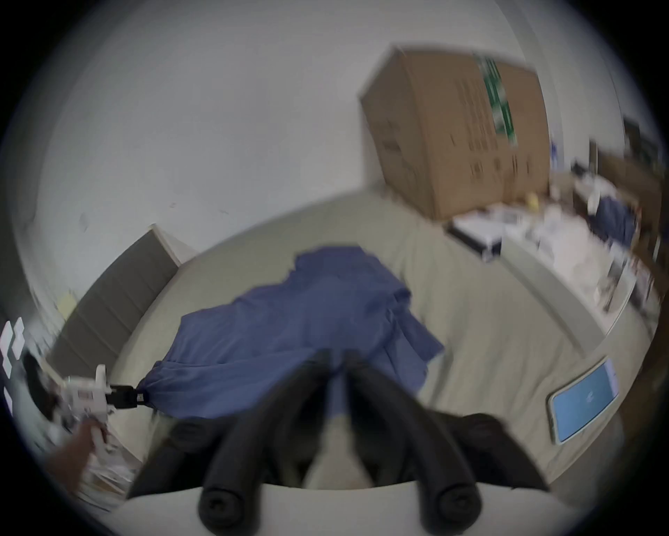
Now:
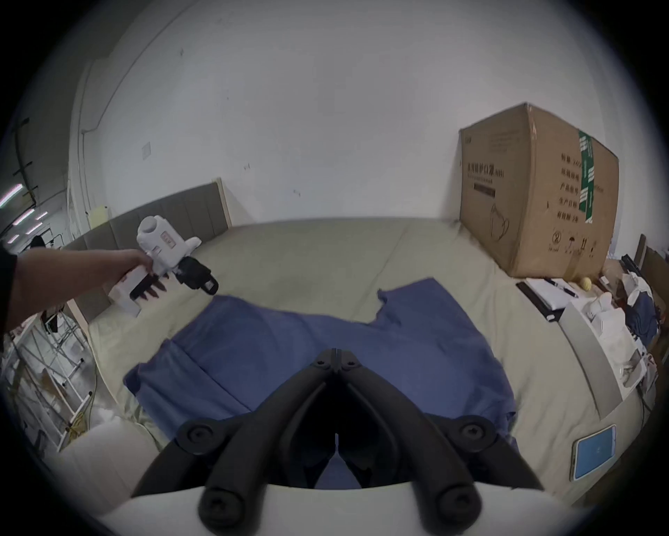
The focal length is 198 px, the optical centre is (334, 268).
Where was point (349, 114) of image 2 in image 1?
[246, 121]
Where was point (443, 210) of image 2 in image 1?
[365, 179]
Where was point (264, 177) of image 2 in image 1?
[191, 208]
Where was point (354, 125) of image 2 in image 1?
[253, 130]
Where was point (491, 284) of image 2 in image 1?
[412, 240]
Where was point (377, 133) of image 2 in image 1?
[277, 128]
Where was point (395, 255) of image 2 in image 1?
[315, 244]
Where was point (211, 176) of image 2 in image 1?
[147, 226]
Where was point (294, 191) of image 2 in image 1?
[222, 211]
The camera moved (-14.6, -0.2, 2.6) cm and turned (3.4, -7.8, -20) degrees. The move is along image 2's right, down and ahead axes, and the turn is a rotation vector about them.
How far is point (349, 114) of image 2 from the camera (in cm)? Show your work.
In image 1: (246, 121)
Lens distortion: too large to triangulate
Estimated depth ~ 83.3 cm
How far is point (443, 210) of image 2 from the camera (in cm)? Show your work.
In image 1: (365, 179)
Lens distortion: too large to triangulate
Estimated depth ~ 95.2 cm
